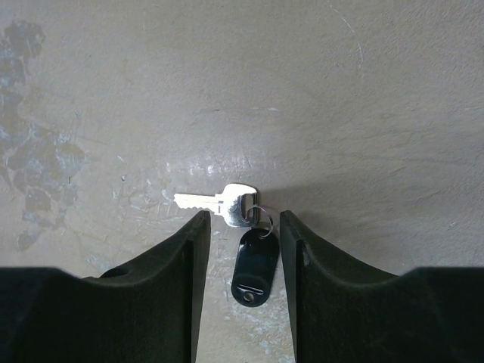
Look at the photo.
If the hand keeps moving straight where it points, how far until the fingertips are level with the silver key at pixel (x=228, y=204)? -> 1.5 centimeters
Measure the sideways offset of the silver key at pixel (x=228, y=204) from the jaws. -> left 1.0 centimeters
